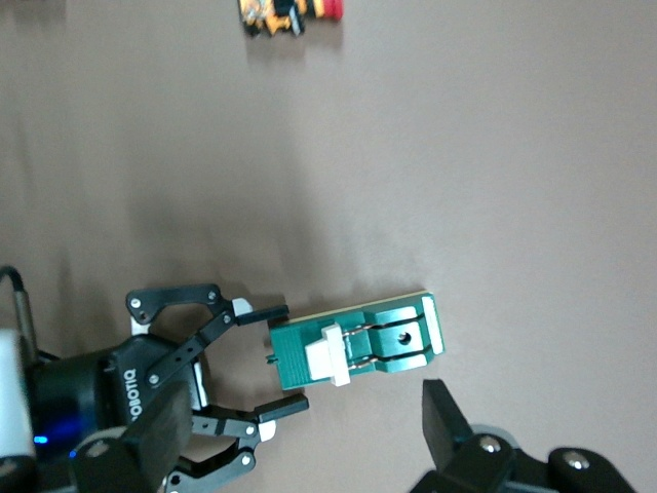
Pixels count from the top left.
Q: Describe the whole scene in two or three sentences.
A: A black robotic gripper reaches in from the lower left, with its open fingers beside a teal device that has a white plastic piece and metal parts. The surface is plain and greyish, and a small orange, black and red object is cut off by the top edge. More black mechanical parts with silver bolts show along the bottom right.
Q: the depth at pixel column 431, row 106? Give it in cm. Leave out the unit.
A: 31.0
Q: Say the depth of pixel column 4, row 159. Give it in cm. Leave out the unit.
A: 31.3
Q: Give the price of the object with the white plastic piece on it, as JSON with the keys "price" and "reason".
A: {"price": null, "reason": "The photo doesn't show what the object cost."}
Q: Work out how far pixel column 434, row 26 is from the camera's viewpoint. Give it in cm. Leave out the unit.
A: 31.1
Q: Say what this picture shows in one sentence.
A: It shows a black robotic gripper with its open fingers next to a teal device on a plain greyish surface, with part of a small orange and red object at the top.
